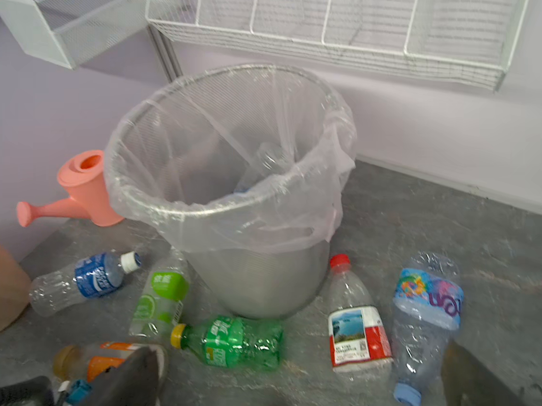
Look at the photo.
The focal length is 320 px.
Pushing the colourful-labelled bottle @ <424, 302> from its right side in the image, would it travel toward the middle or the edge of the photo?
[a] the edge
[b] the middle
b
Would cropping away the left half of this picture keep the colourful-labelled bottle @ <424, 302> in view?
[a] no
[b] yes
b
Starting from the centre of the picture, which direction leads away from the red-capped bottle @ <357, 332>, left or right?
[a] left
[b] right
a
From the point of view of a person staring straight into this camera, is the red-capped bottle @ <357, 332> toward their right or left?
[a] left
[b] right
a
